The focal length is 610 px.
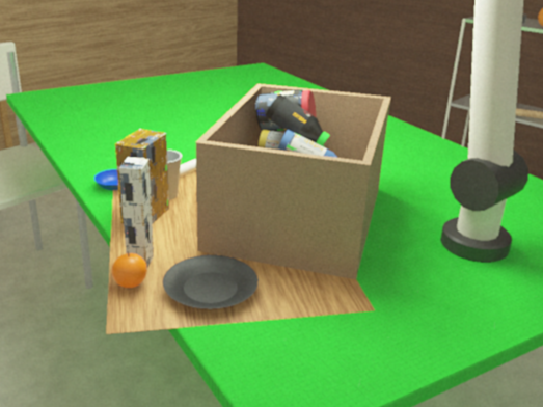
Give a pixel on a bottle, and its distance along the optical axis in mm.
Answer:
(296, 119), 1226 mm

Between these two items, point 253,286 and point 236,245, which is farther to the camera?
point 236,245

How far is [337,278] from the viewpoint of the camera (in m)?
1.085

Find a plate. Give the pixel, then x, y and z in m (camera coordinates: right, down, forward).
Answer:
(210, 281), at (-0.107, 0.136, 1.049)

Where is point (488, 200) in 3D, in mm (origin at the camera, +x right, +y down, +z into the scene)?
(383, -5, 1100)

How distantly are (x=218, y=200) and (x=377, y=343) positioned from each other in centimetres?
36.9

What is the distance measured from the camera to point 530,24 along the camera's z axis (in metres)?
2.154

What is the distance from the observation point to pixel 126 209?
3.381ft

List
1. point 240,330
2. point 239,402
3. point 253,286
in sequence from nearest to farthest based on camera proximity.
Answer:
point 239,402
point 240,330
point 253,286

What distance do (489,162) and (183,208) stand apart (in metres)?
0.617

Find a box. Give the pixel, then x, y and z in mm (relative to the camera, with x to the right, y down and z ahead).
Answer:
(137, 208), at (-230, 8, 1027)

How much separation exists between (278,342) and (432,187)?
2.272ft

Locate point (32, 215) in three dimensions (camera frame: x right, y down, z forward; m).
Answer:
(-0.963, 0.048, 2.394)

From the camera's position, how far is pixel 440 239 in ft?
3.989

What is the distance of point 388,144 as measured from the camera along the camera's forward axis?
1.698 meters

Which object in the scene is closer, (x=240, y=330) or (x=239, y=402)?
(x=239, y=402)

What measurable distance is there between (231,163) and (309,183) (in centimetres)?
14.1

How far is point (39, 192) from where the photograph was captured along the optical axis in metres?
1.941

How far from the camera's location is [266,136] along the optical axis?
129.7 cm

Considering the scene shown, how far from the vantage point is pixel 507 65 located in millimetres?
1041
